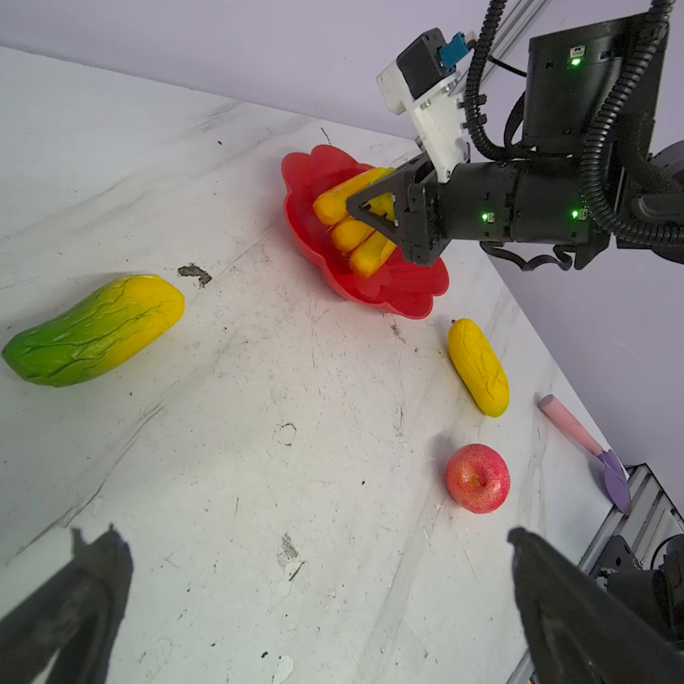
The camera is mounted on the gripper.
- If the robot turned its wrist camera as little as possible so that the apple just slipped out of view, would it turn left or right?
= left
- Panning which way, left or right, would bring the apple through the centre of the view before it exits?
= right
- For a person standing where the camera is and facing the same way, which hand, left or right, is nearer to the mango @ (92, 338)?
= left
